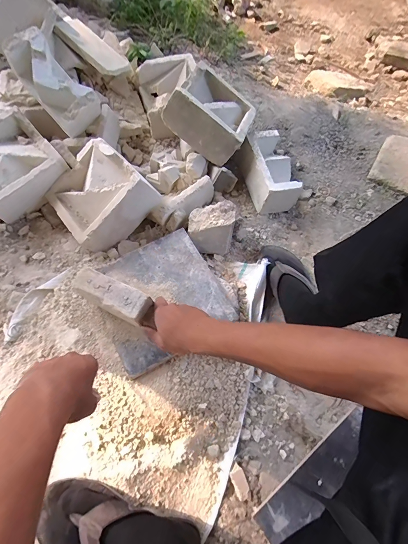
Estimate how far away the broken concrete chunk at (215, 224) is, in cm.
72.4
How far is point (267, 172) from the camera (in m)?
0.770
